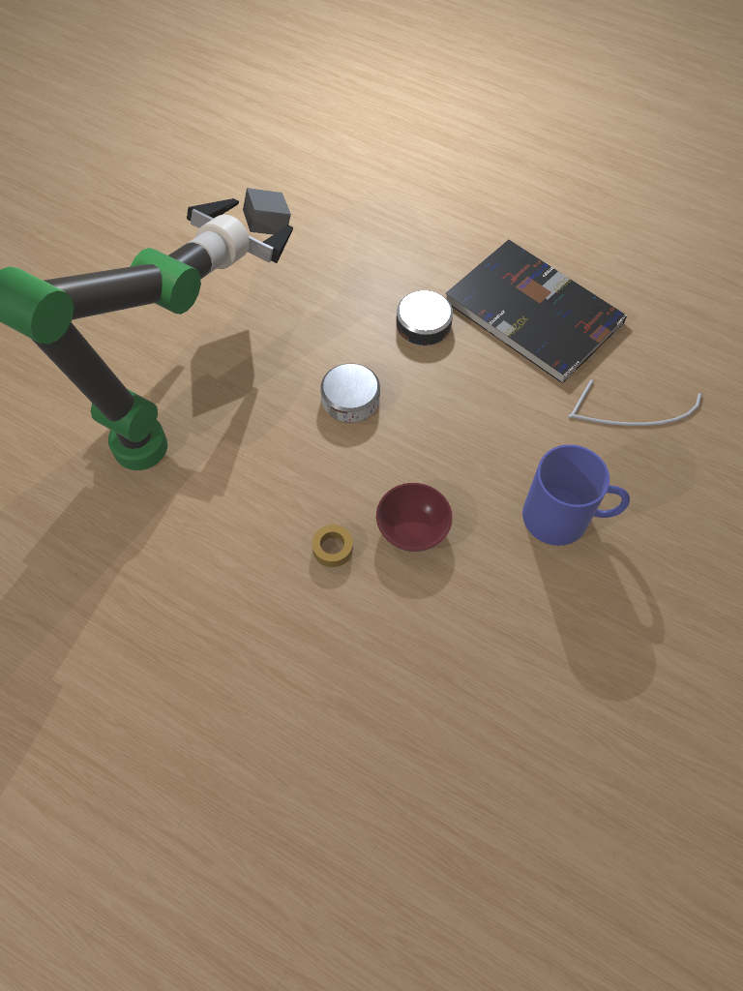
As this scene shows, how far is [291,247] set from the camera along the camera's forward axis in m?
1.338

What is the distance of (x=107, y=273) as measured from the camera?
2.927ft

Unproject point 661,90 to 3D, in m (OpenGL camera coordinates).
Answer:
(0.543, 0.758, -1.532)

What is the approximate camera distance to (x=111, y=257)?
4.344 feet

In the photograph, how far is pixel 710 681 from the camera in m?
1.000

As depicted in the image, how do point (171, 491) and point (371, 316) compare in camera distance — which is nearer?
point (171, 491)

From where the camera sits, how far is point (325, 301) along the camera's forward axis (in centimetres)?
128.3

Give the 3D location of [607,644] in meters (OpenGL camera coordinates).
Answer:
(0.294, -0.186, -1.022)

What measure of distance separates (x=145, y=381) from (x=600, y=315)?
693 millimetres

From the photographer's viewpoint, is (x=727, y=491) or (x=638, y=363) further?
(x=638, y=363)

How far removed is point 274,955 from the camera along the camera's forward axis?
0.859m

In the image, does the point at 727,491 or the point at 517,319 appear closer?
the point at 727,491

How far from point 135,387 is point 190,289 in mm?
281

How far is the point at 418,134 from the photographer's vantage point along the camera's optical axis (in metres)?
1.470

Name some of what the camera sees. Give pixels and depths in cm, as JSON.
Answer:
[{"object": "block", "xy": [265, 211], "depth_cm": 112.3}, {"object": "book", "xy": [535, 310], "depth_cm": 125.3}]

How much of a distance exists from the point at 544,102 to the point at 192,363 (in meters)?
0.843

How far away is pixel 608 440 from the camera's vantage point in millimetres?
1164

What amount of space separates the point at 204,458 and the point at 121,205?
530 millimetres
